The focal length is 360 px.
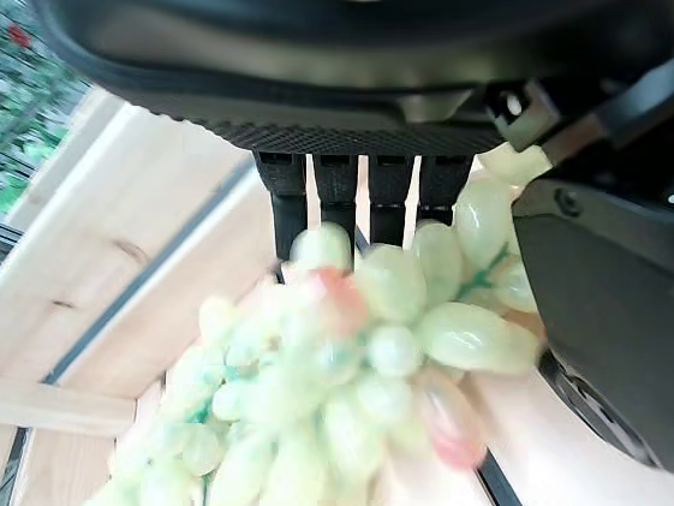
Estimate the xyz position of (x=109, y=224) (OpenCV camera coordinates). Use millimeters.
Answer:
(-142, -18, 238)

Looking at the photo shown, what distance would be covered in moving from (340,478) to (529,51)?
0.447ft

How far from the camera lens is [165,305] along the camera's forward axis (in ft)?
0.92

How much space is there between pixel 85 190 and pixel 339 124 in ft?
0.70

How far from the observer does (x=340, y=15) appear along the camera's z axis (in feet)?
0.14

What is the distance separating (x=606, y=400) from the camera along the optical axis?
74 mm

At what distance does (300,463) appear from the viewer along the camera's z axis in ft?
0.41

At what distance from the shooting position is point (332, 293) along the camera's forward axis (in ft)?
0.38

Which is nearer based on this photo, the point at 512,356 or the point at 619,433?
the point at 619,433

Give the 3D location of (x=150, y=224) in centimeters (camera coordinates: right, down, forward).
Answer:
(-12.1, -1.9, 24.7)

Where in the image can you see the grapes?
(350, 371)

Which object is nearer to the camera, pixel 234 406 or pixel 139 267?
pixel 234 406

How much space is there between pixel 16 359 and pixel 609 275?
34.9 centimetres

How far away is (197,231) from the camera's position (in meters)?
0.26

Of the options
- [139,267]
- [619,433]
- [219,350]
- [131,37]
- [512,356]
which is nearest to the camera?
[131,37]

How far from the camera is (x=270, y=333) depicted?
13.5cm

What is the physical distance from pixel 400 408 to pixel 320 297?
0.150 ft

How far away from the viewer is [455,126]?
69 millimetres
